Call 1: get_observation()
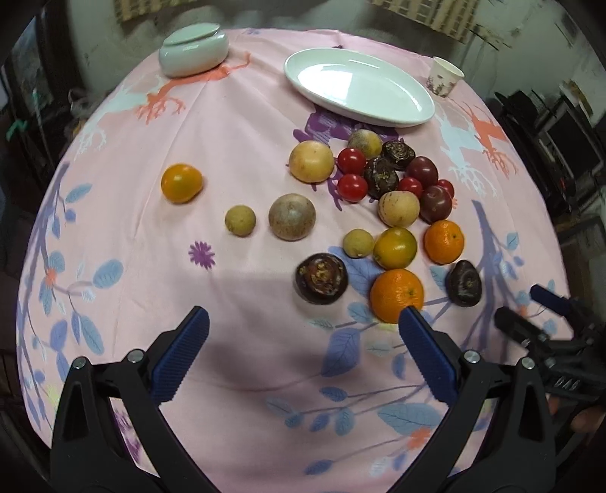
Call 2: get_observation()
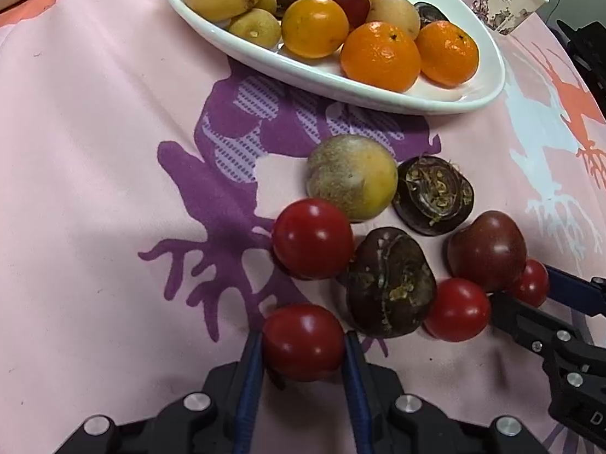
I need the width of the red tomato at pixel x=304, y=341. approx. 2.8 centimeters
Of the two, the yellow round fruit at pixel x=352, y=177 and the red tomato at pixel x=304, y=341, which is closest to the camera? the red tomato
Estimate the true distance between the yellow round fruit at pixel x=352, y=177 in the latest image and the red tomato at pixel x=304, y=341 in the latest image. approx. 6.6 centimeters
